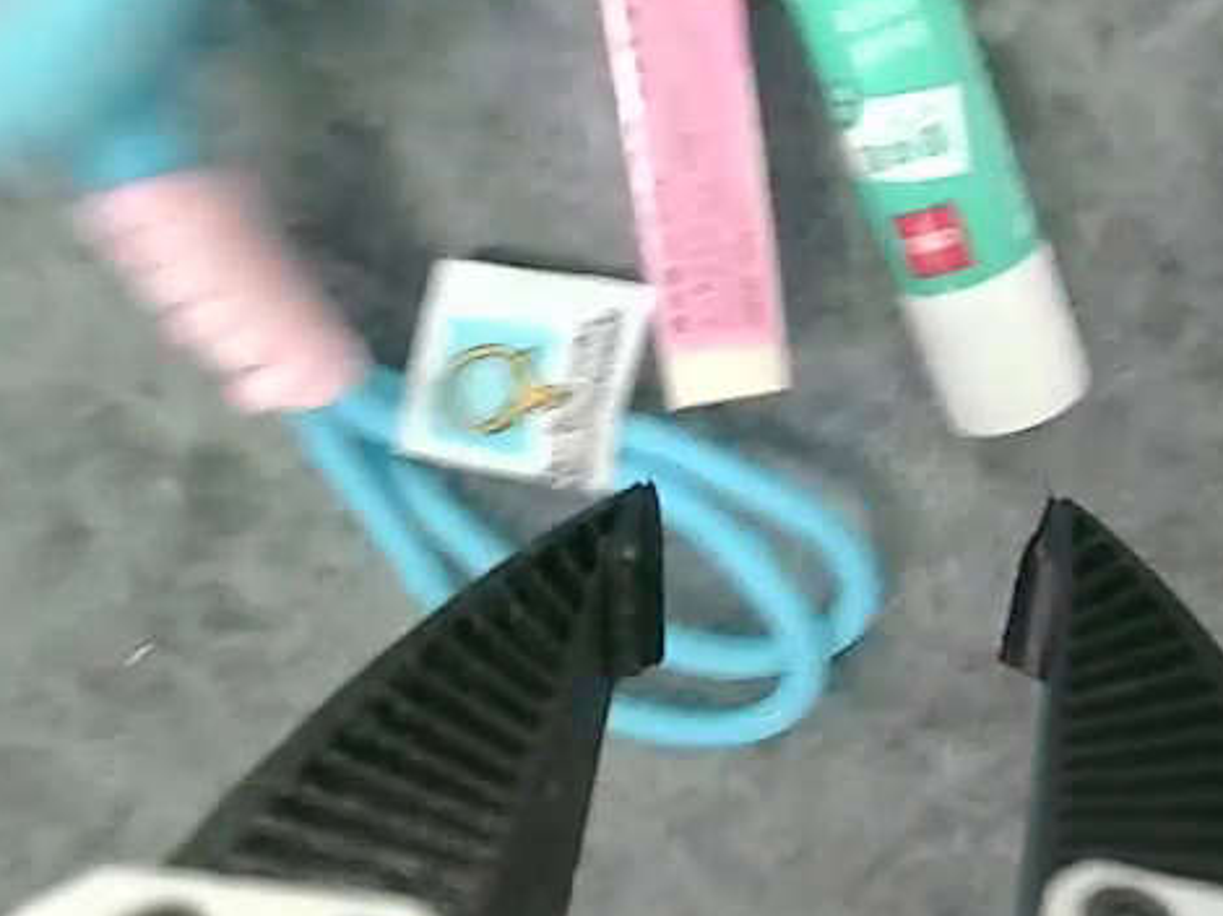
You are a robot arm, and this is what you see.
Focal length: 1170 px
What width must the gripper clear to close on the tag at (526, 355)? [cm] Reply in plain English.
The real width of the tag at (526, 355) is roughly 3.0 cm.
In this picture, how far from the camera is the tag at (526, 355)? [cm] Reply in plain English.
In this image, the depth of the tag at (526, 355) is roughly 15.3 cm.
